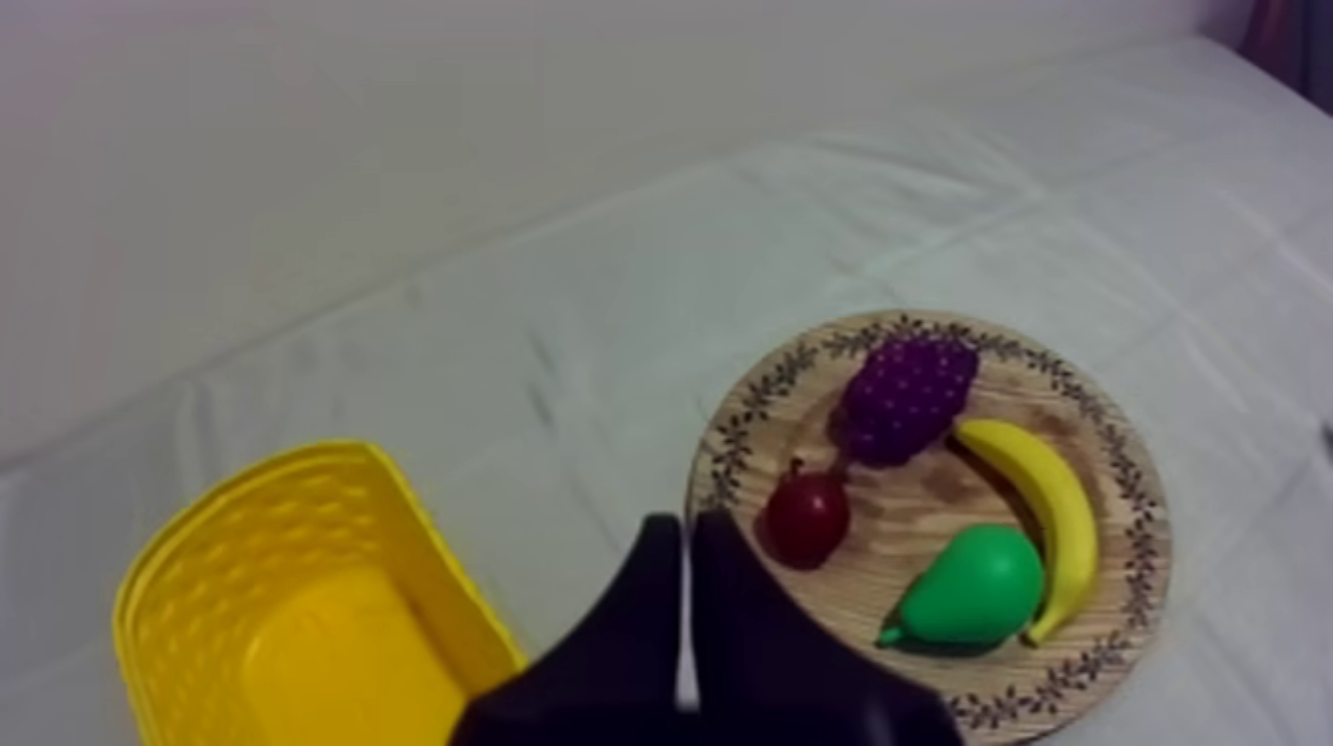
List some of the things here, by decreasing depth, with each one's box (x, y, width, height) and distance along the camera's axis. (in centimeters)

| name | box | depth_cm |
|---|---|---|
| round wooden plate | [686, 311, 484, 433] | 52.0 |
| purple toy grape bunch | [835, 335, 145, 133] | 46.9 |
| yellow plastic basket | [113, 442, 409, 304] | 44.7 |
| yellow toy banana | [954, 419, 145, 226] | 43.3 |
| red toy apple | [764, 460, 87, 109] | 43.1 |
| green toy pear | [877, 524, 166, 123] | 37.9 |

